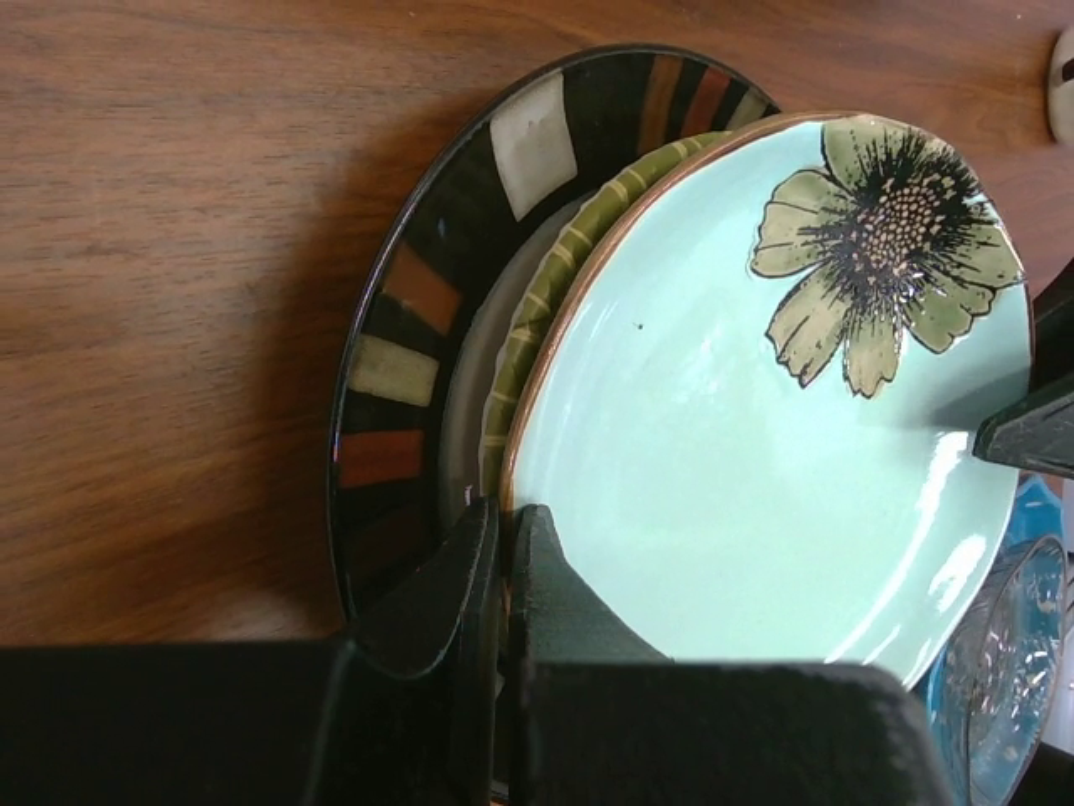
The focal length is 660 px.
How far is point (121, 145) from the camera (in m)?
0.133
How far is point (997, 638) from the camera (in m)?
0.368
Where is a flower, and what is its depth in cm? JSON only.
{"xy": [896, 235], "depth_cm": 18.8}
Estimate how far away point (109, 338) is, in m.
0.136
